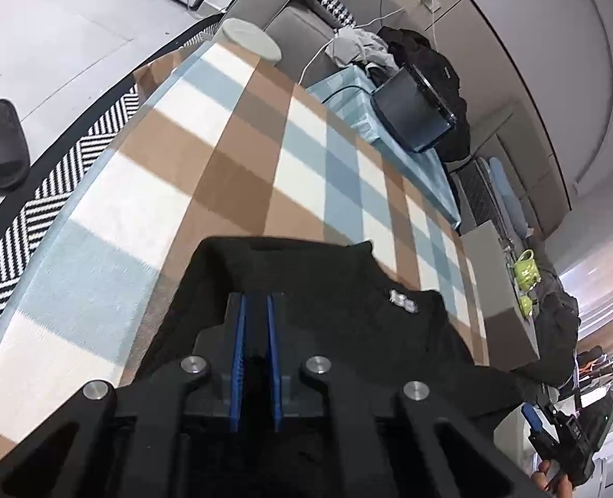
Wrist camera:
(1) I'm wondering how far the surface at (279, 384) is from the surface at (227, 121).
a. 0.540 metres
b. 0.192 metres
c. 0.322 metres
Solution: c.
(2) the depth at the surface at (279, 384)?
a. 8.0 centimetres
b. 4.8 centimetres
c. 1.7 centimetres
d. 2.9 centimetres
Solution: a.
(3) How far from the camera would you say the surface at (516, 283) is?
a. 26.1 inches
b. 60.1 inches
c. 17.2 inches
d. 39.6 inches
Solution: d.
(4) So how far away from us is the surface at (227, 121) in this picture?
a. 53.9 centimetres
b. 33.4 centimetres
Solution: b.
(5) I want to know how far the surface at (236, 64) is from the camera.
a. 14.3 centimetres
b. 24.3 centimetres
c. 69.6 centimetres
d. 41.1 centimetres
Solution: d.
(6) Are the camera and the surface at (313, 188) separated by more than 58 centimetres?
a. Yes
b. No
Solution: b.
